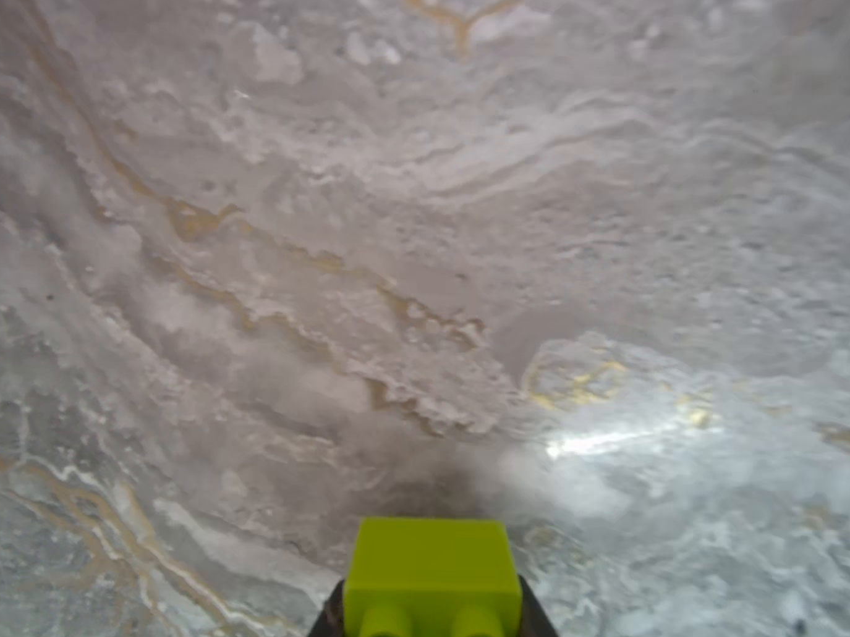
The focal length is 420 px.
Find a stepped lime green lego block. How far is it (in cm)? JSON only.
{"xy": [433, 594], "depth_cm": 7.5}
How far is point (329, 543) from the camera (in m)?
0.106
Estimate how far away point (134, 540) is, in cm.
10.7
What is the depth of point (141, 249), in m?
0.088
